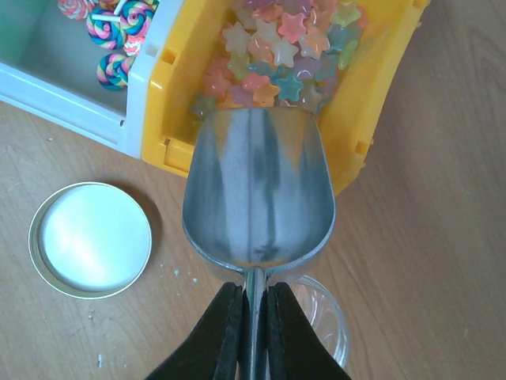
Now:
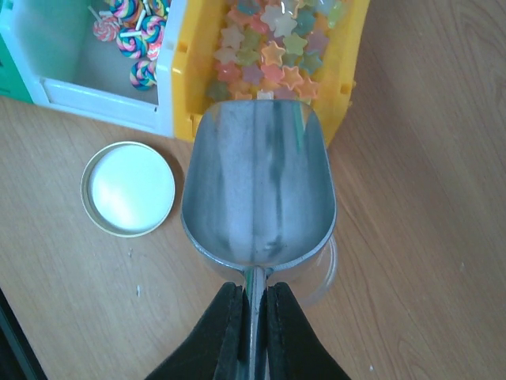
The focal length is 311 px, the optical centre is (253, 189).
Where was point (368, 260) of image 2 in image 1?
[368, 325]
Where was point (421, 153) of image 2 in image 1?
[432, 208]
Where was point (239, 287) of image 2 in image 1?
on the gripper
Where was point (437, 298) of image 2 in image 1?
[439, 365]
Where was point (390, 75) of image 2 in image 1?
[404, 120]
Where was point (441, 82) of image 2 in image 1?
[457, 132]
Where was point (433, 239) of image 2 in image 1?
[438, 302]
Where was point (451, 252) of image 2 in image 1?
[455, 317]
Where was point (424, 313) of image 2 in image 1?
out of view
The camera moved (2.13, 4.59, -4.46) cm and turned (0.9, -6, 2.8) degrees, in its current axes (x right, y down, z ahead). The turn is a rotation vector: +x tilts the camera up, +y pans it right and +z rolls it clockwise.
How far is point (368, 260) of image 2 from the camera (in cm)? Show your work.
Same point in image 1: (368, 325)
Lens distortion: small
Corrected for the turn = (368, 325) rotated by (-0.9, 6, -2.8) degrees = (415, 331)
Disparity in y = 331 - 260 = 71 px
Pixels from centre = 331 - 189 = 142 px
Depth = (focal length × move down - pixels from centre × move ahead) / disparity = (311 × 4.59 - 142 × (-4.46)) / 71 = (1427.49 - (-633.32)) / 71 = 2060.81 / 71 = 29.0 cm
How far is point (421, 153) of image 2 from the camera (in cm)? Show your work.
Same point in image 1: (432, 208)
Lens distortion: small
Corrected for the turn = (432, 208) rotated by (-0.9, 6, -2.8) degrees = (479, 204)
Disparity in x = 479 - 421 = 58 px
Pixels from centre = 479 - 253 = 226 px
Depth = (focal length × move right - pixels from centre × move ahead) / disparity = (311 × 2.13 - 226 × (-4.46)) / 58 = (662.43 - (-1007.96)) / 58 = 1670.39 / 58 = 28.8 cm
